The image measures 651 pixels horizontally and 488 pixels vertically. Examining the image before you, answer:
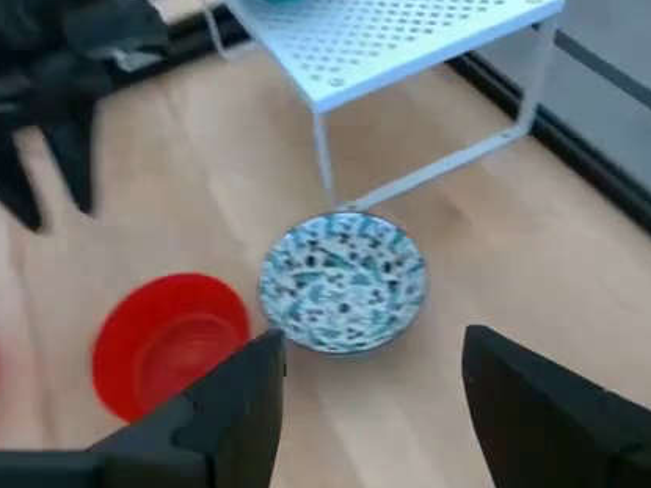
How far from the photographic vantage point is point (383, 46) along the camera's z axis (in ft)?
1.24

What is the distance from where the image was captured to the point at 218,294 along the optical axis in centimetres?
38.6

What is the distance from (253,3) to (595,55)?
74.48 inches

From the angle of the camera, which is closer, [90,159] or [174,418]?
[174,418]

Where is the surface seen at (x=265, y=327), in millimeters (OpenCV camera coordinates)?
(-48, 67, 404)

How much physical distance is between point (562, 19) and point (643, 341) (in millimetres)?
2092

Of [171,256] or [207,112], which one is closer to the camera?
[171,256]

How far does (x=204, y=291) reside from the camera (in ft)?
1.28

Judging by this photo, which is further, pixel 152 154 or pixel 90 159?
pixel 152 154

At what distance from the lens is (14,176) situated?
0.28m

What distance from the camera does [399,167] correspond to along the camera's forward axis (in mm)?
491

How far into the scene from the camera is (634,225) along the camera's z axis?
0.42 m

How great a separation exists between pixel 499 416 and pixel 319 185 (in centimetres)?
41.4

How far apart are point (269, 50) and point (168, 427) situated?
1.243ft

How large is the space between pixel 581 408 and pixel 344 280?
33.4 centimetres

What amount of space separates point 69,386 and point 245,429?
0.38m

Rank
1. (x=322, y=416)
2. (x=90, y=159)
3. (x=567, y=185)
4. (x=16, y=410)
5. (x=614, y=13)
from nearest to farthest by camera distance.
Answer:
(x=90, y=159) → (x=322, y=416) → (x=16, y=410) → (x=567, y=185) → (x=614, y=13)

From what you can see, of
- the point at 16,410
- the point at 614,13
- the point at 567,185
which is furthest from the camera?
the point at 614,13

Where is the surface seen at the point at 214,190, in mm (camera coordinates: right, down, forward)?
(-110, -52, 502)

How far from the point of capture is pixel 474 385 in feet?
0.32

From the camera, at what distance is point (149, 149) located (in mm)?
550

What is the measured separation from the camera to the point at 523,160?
479 millimetres

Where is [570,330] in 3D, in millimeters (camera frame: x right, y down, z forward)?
(181, 64, 374)
